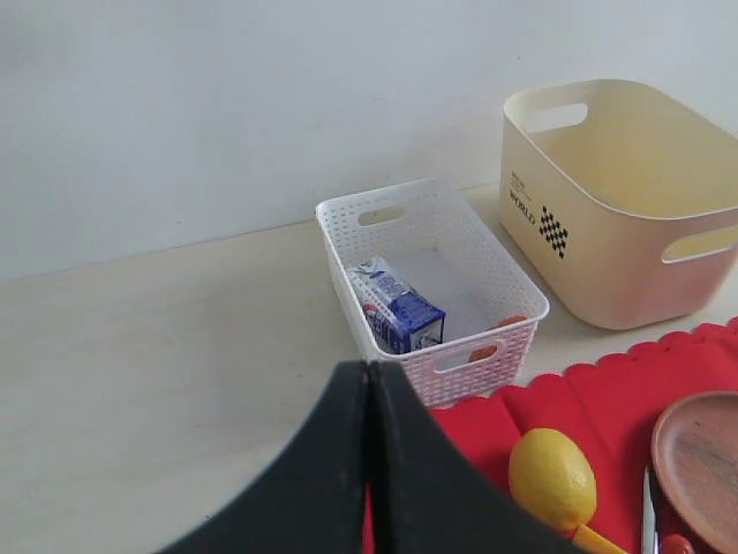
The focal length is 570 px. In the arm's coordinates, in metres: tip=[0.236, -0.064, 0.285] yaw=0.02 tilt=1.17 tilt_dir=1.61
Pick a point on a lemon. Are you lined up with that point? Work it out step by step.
Lemon: at (551, 478)
Going straight down, the gripper lands: below the picture
Gap right in the picture ≈ 0.110 m
Gap up in the picture ≈ 0.107 m
Picture right, in the arm's axes = (cos(yaw), sin(yaw)) = (cos(0.02), sin(0.02)) = (1.000, 0.020)
Picture up, in the arm's axes = (-sin(yaw), cos(yaw)) = (-0.020, 1.000)
Move = gap right · picture right + gap up · picture up = 0.110 · (1.000, 0.020) + 0.107 · (-0.020, 1.000) = (0.108, 0.109) m
Goal = tip + move = (0.236, -0.064) + (0.108, 0.109) = (0.344, 0.045) m
Distance to move = √(0.108² + 0.109²) = 0.153 m
Lined up (within 0.02 m)? 0.153 ≥ 0.02, so no
